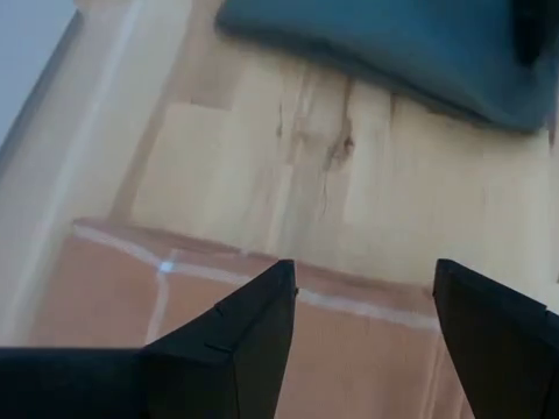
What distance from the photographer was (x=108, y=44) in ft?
0.937

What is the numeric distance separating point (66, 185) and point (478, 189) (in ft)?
0.871

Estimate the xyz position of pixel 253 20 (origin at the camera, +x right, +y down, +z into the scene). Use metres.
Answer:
(-0.018, -0.138, 0.277)

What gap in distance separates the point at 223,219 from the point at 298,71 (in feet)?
0.396

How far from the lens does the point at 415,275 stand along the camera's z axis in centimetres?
22.3

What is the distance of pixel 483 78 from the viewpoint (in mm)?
249

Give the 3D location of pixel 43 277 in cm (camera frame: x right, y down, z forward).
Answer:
(-13.7, 4.0, 23.5)

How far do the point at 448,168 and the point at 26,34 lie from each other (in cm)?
28.3

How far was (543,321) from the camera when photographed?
0.205ft

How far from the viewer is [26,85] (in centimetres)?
26.0

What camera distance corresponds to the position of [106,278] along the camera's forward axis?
23.2 cm

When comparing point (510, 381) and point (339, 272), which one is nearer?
point (510, 381)

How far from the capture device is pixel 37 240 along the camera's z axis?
24.2 centimetres

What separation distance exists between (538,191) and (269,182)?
0.588ft

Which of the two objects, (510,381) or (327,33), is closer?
(510,381)

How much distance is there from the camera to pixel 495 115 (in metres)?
0.244

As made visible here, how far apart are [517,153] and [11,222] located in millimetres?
330

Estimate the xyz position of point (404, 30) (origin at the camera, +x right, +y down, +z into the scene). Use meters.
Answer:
(0.088, -0.126, 0.256)

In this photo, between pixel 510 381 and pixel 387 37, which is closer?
pixel 510 381

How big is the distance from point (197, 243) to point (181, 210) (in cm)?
2.5

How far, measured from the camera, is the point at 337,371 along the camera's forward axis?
209mm
